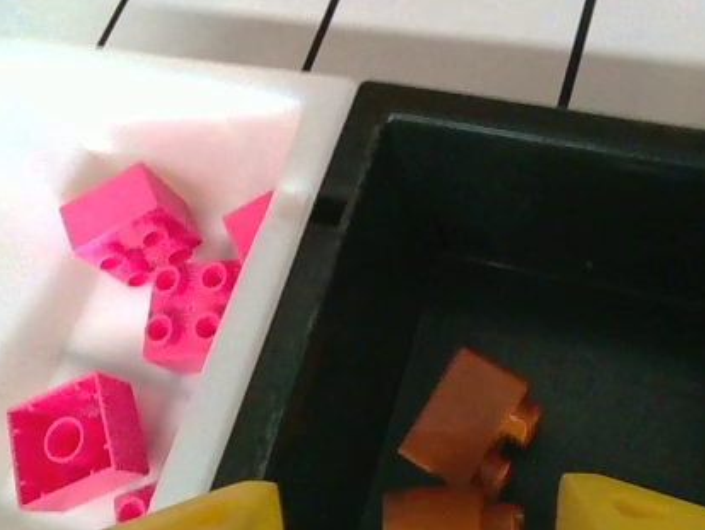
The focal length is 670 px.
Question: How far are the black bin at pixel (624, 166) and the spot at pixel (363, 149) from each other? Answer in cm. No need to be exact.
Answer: Roughly 6cm in a straight line.

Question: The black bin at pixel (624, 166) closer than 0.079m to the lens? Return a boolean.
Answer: False

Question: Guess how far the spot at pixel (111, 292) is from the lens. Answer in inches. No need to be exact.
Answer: Maybe 10in.

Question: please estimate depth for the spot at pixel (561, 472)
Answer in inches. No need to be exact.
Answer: It's about 7in away.

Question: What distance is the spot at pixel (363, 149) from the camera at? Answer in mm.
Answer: Approximately 149mm.

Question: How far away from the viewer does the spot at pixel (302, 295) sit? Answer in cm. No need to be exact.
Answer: The camera is 14cm from the spot at pixel (302, 295).

